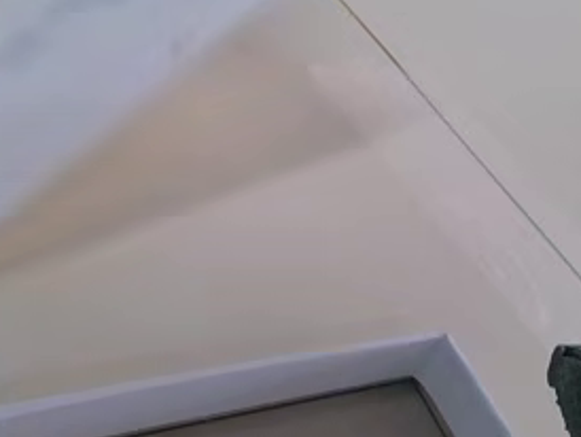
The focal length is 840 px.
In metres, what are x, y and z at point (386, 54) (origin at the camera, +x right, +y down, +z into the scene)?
(0.039, -0.067, 0.364)

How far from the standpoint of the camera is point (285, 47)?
0.341 m

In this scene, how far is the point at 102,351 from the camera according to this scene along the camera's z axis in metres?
0.209

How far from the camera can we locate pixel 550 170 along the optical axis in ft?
1.115

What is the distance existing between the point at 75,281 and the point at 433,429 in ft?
0.344

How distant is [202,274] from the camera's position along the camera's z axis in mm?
240

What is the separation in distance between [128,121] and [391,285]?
0.328 ft

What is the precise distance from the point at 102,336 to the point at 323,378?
6.0 centimetres

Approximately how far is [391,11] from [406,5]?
1.2 cm

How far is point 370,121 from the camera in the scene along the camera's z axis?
0.325m

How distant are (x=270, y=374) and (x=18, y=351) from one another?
0.211 ft

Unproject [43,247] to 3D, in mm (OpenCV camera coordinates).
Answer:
(-69, 8, 228)

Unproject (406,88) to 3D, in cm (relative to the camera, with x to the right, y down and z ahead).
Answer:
(4.5, -5.1, 35.1)

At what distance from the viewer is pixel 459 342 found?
0.832 ft

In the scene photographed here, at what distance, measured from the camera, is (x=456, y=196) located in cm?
30.9

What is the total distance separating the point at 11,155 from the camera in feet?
0.813

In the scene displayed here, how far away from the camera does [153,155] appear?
0.883ft
